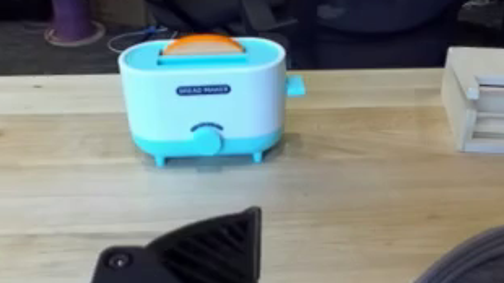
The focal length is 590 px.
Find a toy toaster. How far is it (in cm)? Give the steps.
Pixel: (208, 85)
Edges: (125, 101), (284, 96)
Span in pixels = sqrt((284 - 125)**2 + (101 - 96)**2) = 159 px
Physical span ~ 13.2 cm
Distance = focal length * physical span / span in pixels = 590 * 13.2 / 159 = 49.0 cm
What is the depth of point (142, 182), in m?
0.483
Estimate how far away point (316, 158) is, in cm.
50.3
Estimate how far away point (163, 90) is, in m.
0.475
